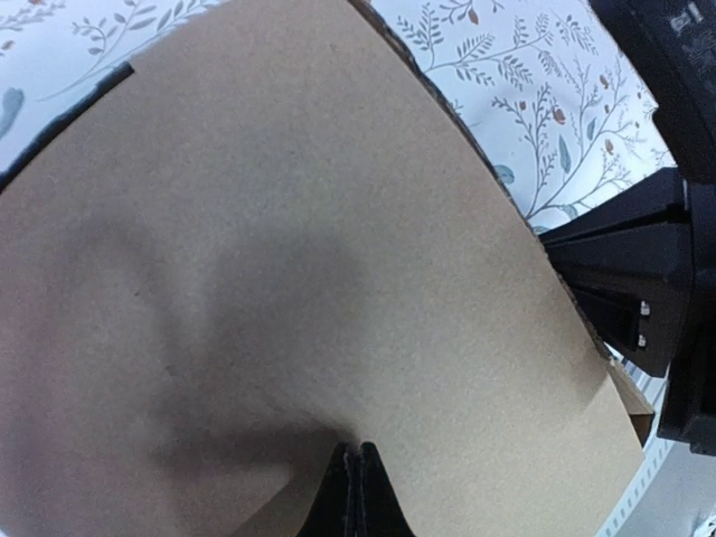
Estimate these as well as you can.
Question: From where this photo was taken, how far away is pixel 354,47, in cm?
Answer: ~9 cm.

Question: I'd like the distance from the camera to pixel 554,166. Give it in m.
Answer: ~0.20 m.

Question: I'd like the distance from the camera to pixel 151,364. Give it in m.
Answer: ~0.08 m.

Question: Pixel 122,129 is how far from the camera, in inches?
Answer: ~3 in.

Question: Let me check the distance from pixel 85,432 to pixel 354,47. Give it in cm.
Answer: ~12 cm.

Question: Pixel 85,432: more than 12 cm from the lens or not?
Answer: No.

